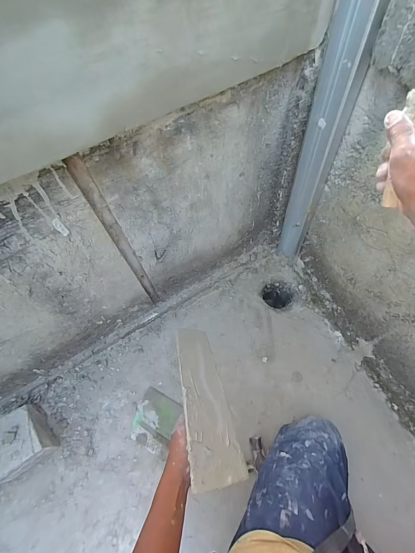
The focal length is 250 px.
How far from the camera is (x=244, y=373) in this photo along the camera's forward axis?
2.595ft

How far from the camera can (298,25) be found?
15.99 inches

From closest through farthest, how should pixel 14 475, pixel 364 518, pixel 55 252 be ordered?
pixel 55 252 → pixel 364 518 → pixel 14 475

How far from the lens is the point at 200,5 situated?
12.65 inches

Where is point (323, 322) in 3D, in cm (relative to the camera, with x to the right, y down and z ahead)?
(38.9, 15.4, 84.6)

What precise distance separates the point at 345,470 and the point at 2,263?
82.6 cm

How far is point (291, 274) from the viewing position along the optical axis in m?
0.939

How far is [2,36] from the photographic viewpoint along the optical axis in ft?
0.836

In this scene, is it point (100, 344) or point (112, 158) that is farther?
point (100, 344)

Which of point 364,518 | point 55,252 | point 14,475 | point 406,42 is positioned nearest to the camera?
point 406,42

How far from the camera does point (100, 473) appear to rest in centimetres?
69.9

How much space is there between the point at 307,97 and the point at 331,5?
13.2cm

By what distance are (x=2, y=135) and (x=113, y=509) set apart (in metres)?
0.856

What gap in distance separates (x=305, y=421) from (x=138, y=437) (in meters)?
0.451

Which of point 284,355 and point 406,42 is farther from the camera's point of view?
point 284,355

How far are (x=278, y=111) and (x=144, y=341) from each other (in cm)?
75.7

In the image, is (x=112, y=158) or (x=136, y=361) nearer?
(x=112, y=158)

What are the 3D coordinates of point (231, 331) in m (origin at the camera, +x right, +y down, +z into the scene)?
(0.082, 0.187, 0.854)

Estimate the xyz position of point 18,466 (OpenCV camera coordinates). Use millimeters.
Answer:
(-511, 515, 685)

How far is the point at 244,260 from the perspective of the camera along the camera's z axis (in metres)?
0.935

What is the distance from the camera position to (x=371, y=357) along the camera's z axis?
0.734 meters

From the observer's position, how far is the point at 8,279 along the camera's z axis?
48.9 centimetres

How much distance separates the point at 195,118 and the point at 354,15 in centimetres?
30.2
